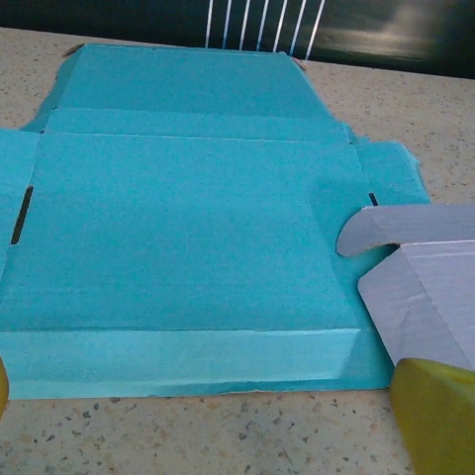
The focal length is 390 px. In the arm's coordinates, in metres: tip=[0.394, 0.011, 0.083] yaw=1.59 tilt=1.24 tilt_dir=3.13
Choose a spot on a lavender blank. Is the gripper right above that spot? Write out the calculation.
Lavender blank: pixel (444, 286)
Where the gripper would land: (178, 459)
Error right in the image ≈ 0.119 m
Error up in the image ≈ 0.069 m
Image right, in the arm's axes = (cos(yaw), sin(yaw)) = (cos(1.59), sin(1.59)) = (-0.019, 1.000)
Image up, in the arm's axes = (-sin(yaw), cos(yaw)) = (-1.000, -0.019)
Move = error right × image right + error up × image up = 0.119 × (-0.019, 1.000) + 0.069 × (-1.000, -0.019) = (-0.071, 0.118) m
New position = tip + move = (0.394, 0.011) + (-0.071, 0.118) = (0.323, 0.129) m
Distance to move = √((-0.071)² + 0.118²) = 0.138 m
Lined up (within 0.02 m)? 0.138 ≥ 0.02, so no
